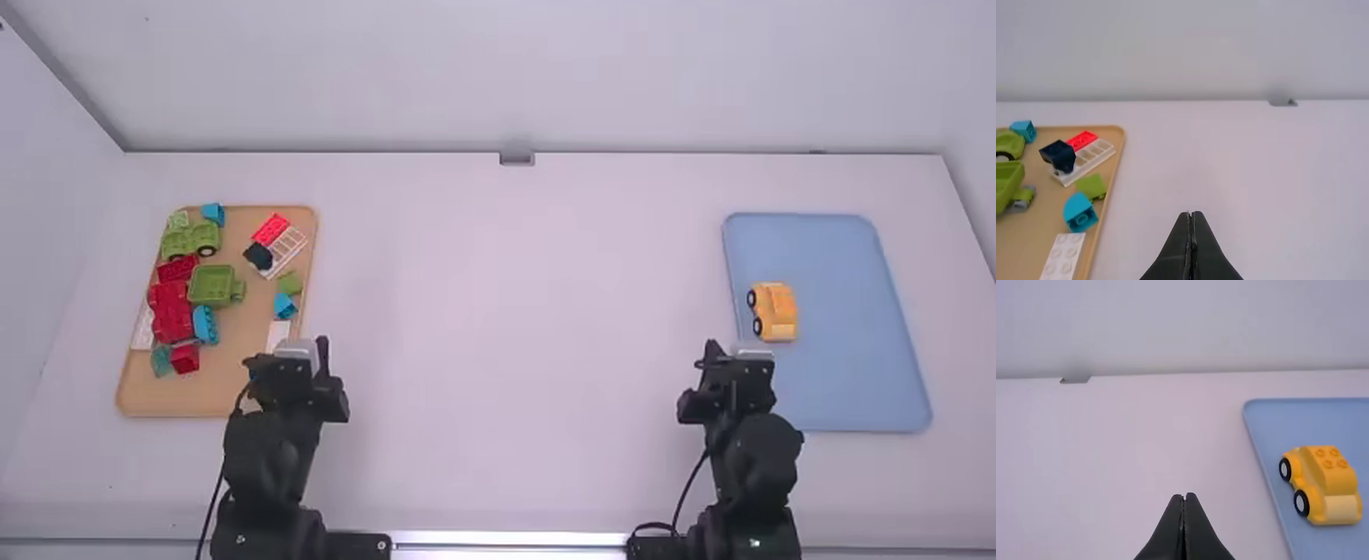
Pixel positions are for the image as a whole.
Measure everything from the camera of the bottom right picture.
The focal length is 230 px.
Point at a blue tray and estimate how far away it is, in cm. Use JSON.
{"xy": [1255, 411], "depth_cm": 41.6}
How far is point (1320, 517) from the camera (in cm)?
23.6
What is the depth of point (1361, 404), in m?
0.431
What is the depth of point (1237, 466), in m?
0.318
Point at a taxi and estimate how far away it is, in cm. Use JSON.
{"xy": [1331, 475], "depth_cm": 23.3}
